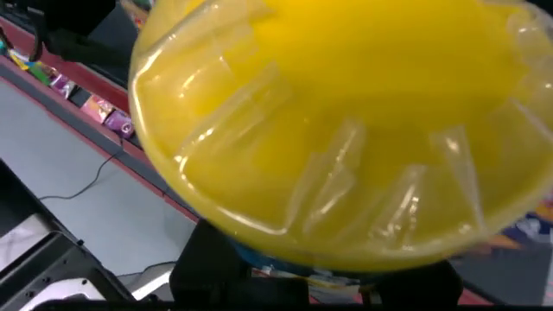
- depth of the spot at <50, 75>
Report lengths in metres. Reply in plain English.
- The distance from the camera to the spot at <50, 75> is 1.009m.
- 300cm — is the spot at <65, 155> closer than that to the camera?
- yes
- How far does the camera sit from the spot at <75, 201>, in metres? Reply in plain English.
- The camera is separated from the spot at <75, 201> by 1.327m.
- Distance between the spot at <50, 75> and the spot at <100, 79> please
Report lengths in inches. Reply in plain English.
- The segment joining the spot at <50, 75> and the spot at <100, 79> has a length of 31.9in.
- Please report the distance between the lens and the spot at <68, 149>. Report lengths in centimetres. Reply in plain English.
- Along the camera's viewing axis, the spot at <68, 149> is 136.2cm out.
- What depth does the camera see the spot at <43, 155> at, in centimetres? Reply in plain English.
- In camera coordinates, the spot at <43, 155> has a depth of 136.3cm.
